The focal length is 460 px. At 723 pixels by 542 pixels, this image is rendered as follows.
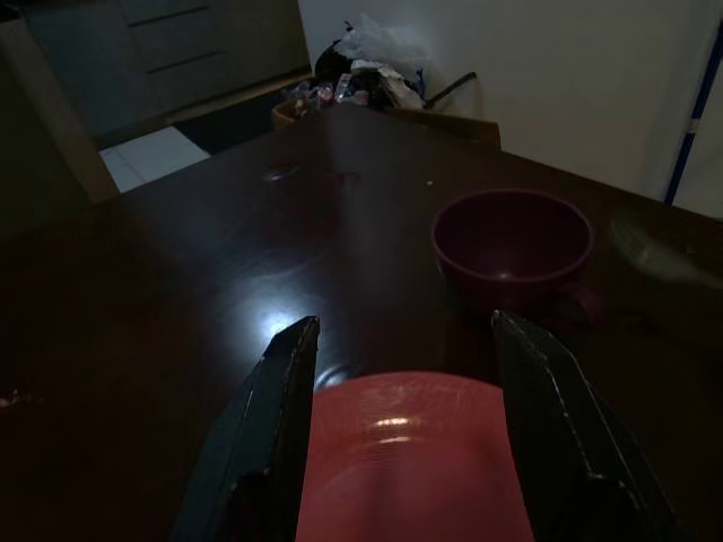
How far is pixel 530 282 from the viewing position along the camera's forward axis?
252 millimetres

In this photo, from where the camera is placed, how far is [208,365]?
0.317 metres

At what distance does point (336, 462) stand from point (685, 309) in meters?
0.239

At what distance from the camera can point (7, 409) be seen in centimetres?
31.0

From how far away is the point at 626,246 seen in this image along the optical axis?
341 millimetres

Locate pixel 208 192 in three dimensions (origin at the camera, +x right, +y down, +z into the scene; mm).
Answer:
(-183, -89, 529)

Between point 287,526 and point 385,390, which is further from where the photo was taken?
point 385,390

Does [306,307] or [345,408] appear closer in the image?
[345,408]

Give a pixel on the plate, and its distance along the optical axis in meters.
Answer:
[414,452], 0.236 meters

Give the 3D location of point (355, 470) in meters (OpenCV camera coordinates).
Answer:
(-0.006, 0.102, 0.232)

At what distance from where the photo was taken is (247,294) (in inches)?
14.83

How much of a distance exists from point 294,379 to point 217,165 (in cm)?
55.4

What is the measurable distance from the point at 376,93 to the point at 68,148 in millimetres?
851

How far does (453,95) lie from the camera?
147.6 cm

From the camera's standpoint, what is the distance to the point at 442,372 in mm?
281

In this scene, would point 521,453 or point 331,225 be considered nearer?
point 521,453

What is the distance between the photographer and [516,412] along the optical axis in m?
0.092

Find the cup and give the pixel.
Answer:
[514,242]
